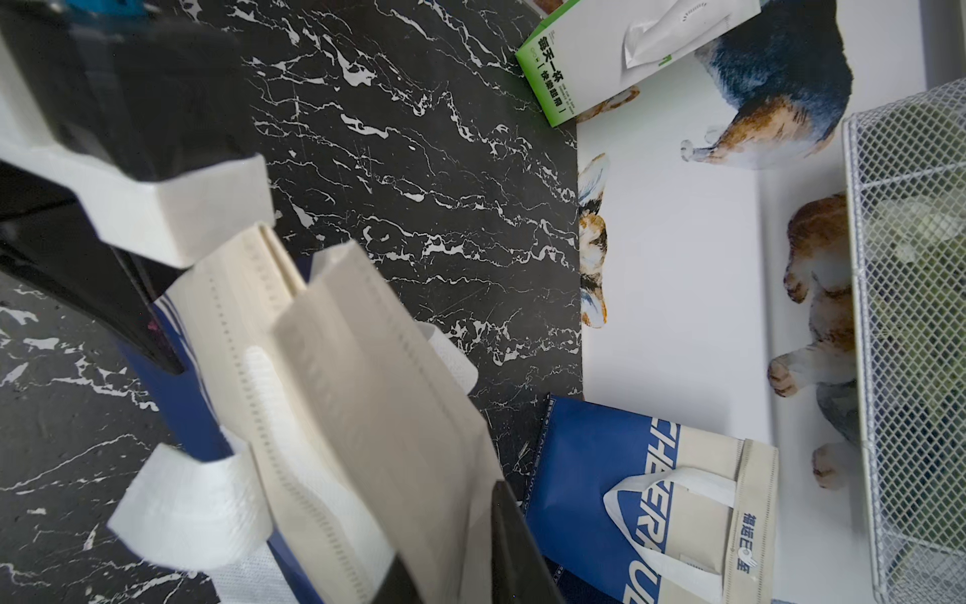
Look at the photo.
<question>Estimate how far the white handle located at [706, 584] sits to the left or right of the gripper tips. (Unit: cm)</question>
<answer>Right 23.0 centimeters</answer>
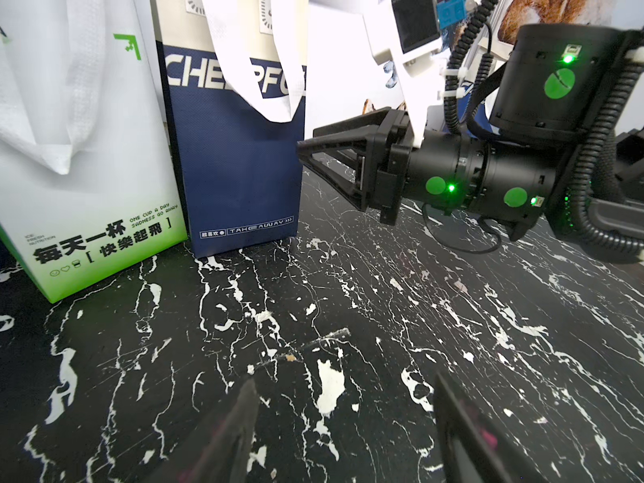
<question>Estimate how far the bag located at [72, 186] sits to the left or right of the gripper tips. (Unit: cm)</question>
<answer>Left 20.5 centimeters</answer>
